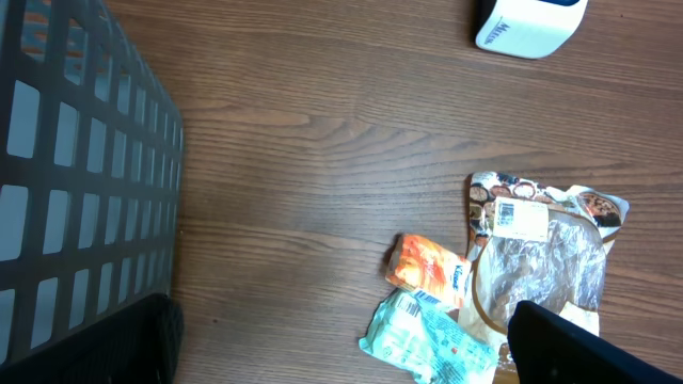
fingertip approach distance the white printed label at (x=520, y=217)	22.6 cm.
fingertip-to-white printed label at (x=520, y=217) lateral offset	17.6 cm to the right.
